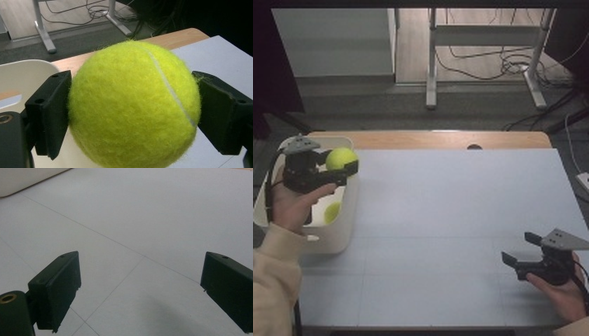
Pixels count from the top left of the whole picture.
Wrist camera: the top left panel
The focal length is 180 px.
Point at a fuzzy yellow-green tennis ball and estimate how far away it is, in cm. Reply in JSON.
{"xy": [134, 104], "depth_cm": 7.6}
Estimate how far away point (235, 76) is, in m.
0.481
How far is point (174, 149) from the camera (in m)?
0.082
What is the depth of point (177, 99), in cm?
7.8
